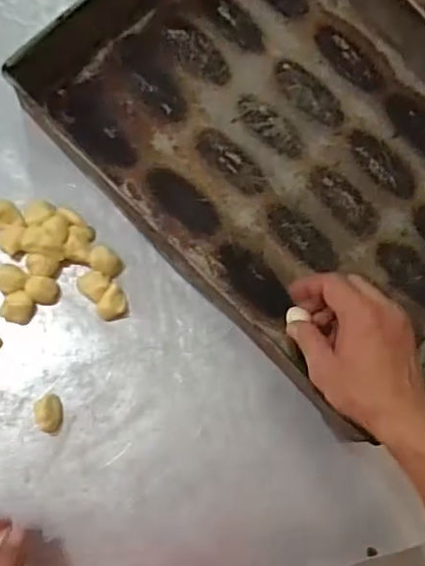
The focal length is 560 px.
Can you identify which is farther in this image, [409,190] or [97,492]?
[409,190]

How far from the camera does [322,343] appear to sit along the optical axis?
1.521ft

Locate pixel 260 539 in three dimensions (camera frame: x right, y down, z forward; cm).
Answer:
(5.0, 26.3, 52.9)

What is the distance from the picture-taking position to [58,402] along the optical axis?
0.536 meters

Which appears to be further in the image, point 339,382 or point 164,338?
point 164,338

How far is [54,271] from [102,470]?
0.205 meters

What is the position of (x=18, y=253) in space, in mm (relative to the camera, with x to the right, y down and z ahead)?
(-195, -25, 575)

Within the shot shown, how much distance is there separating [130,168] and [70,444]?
293 millimetres

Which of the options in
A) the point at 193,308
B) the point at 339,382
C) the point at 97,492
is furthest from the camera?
the point at 193,308

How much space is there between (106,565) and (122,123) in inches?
17.95

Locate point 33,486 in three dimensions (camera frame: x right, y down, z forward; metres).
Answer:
(-0.177, 0.200, 0.516)

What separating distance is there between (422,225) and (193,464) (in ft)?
1.179

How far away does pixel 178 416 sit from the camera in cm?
55.1

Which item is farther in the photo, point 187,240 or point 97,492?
point 187,240

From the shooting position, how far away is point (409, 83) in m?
0.688

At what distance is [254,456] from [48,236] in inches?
11.89

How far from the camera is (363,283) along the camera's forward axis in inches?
18.48

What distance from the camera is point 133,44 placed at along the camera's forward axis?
0.650m

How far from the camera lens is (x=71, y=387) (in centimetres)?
55.0

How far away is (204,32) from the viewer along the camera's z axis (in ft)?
2.190

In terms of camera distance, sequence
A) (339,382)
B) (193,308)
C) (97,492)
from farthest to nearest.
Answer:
(193,308), (97,492), (339,382)

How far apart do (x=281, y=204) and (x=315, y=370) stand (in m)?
0.224

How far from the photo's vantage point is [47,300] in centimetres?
56.4
